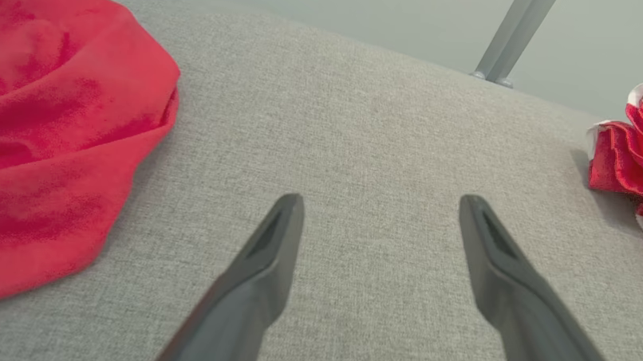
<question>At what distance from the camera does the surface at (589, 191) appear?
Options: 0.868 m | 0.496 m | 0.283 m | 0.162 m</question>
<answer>0.283 m</answer>
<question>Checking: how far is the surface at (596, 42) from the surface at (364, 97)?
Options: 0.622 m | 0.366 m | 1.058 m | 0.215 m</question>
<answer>0.622 m</answer>
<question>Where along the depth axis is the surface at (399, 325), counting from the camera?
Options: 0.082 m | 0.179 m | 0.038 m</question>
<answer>0.179 m</answer>
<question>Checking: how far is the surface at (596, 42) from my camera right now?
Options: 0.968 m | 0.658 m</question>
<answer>0.658 m</answer>
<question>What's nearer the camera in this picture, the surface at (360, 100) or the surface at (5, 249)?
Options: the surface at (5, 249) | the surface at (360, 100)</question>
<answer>the surface at (5, 249)</answer>
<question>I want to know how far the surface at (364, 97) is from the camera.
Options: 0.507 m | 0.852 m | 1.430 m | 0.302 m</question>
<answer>0.302 m</answer>
